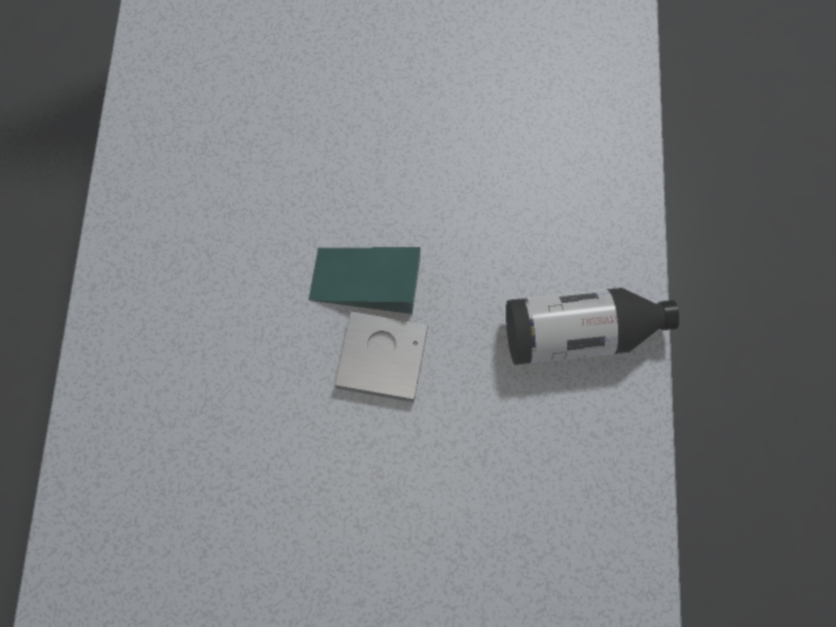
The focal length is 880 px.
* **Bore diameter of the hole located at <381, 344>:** 1.2 inches
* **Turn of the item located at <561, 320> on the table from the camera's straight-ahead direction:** 83°
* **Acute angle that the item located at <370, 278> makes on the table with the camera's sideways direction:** 8°
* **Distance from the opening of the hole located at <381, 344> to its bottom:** 0.2 inches
